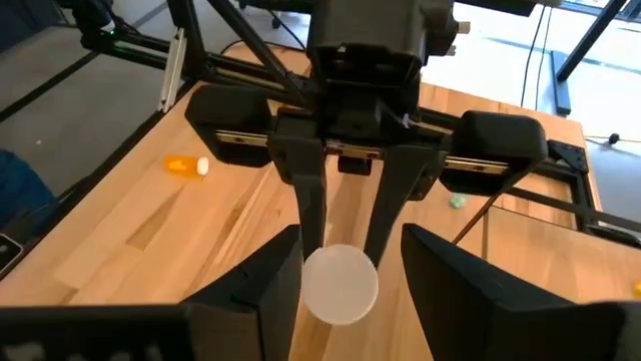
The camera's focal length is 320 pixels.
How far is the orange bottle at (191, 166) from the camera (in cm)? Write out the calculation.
Physical size ≈ 6.9 cm
Edge pixels: (165, 164), (207, 168)
Apparent size = √((207 − 165)² + (168 − 164)²) = 42 px
Distance from the camera = focal length × physical size / apparent size = 320 × 6.9 / 42 = 52.6 cm
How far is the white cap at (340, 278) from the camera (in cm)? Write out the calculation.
Physical size ≈ 2.7 cm
Edge pixels: (340, 244), (340, 324)
Apparent size = 324 − 244 = 80 px
Distance from the camera = focal length × physical size / apparent size = 320 × 2.7 / 80 = 10.8 cm
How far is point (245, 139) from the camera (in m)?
0.190
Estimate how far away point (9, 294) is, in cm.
38.7
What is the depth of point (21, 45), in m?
2.007
